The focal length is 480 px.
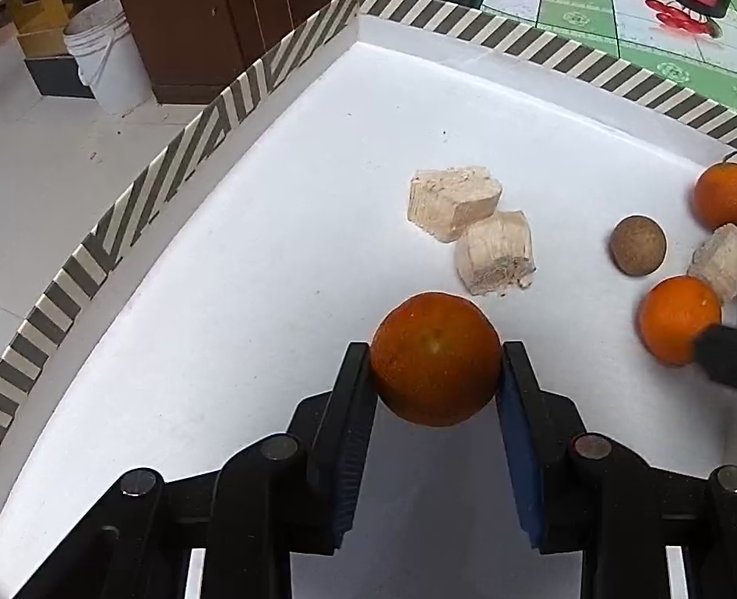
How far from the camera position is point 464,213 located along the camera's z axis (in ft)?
0.536

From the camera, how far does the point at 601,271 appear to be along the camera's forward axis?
0.165m

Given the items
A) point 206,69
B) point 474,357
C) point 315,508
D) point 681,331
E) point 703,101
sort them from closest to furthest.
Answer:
1. point 315,508
2. point 474,357
3. point 681,331
4. point 703,101
5. point 206,69

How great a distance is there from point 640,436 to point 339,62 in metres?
0.217

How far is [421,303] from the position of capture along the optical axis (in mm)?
113

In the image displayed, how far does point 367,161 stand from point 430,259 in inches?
2.09

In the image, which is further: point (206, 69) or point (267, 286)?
point (206, 69)

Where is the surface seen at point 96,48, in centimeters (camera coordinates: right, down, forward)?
(-96.0, -78.8, 127.3)

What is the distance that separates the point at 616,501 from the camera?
2.52 inches

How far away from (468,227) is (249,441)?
9.9 centimetres

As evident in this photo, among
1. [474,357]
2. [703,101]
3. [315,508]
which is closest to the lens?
[315,508]

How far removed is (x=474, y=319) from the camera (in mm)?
110

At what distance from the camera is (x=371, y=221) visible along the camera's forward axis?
17.9 cm

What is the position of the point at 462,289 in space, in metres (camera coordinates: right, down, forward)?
(0.032, -0.003, 0.165)

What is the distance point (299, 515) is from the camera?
75 mm

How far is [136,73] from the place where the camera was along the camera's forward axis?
1403 mm

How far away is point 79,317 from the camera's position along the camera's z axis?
140 millimetres

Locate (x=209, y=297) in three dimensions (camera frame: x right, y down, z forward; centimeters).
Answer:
(-5.7, 0.0, 16.5)

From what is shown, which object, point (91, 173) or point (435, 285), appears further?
point (91, 173)

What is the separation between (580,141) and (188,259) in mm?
177

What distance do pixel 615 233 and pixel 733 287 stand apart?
0.164 feet

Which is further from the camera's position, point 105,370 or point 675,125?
point 675,125

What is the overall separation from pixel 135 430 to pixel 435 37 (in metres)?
0.217
